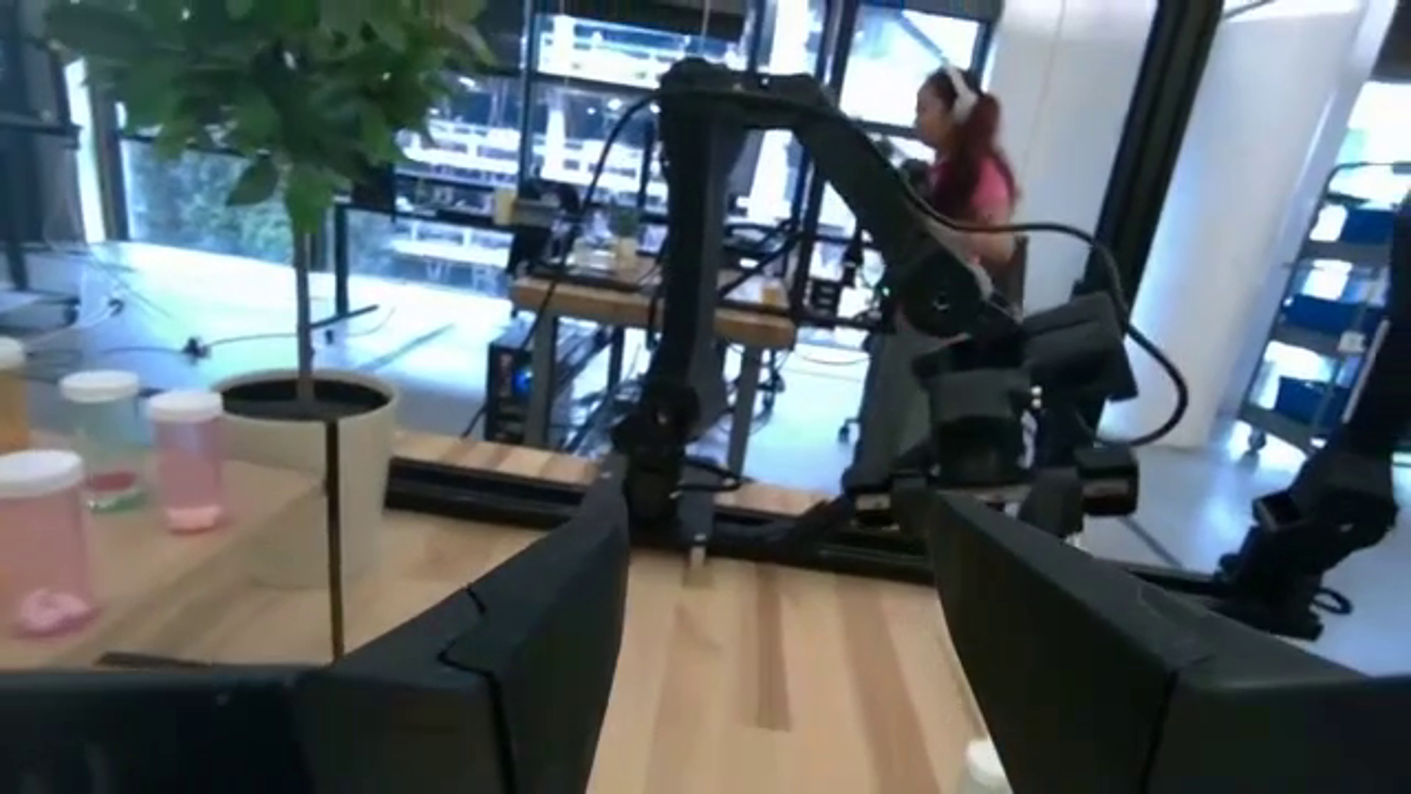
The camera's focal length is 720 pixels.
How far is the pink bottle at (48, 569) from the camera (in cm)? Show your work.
True size ≈ 6.7 cm
Opposite edges: (48, 451), (48, 636)
Size in the image = 636 - 451 = 185 px
Depth = focal length × true size / size in the image = 720 × 6.7 / 185 = 26.1 cm
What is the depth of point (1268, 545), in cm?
66.6
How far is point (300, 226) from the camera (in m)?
0.47
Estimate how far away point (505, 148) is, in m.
3.92
